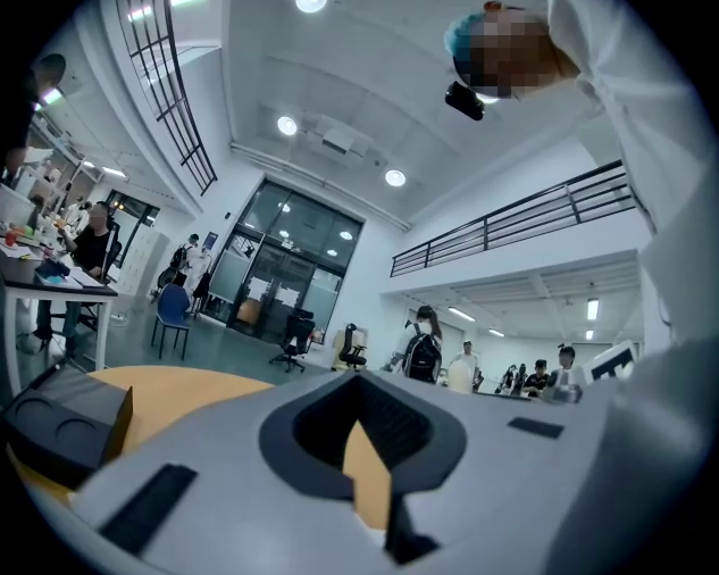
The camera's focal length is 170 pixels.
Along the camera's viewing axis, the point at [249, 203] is 12.3 feet out.
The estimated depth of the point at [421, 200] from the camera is 14.4 feet.
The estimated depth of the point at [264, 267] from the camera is 12.7 feet.
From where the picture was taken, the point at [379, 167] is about 12.7 feet away.
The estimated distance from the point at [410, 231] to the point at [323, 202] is 9.0 feet.
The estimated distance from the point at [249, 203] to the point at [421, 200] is 15.4 feet.
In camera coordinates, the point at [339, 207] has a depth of 15.2 feet.
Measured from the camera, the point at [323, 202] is 15.0 feet away.
